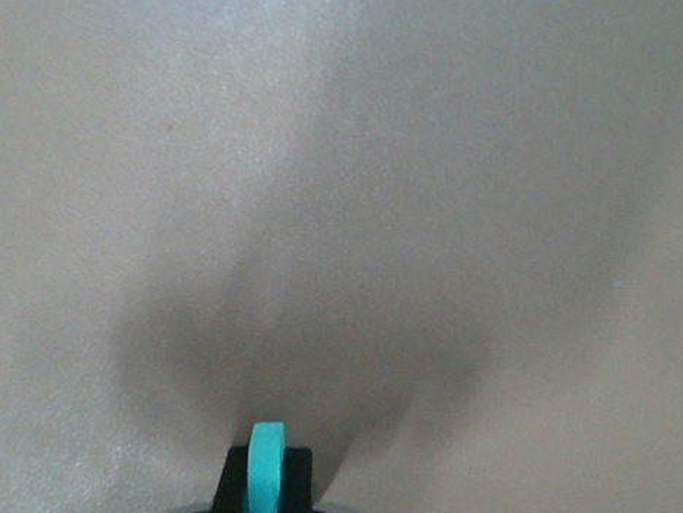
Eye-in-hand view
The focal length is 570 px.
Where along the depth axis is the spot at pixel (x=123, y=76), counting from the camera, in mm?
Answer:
145 mm
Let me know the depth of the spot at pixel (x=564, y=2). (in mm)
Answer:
159 mm
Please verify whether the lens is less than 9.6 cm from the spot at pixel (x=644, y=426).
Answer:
nope
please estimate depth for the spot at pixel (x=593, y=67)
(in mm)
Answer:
161 mm
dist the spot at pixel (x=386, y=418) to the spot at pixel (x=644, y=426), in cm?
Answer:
7.8 cm
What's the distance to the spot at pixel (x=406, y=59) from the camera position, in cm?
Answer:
15.4 cm
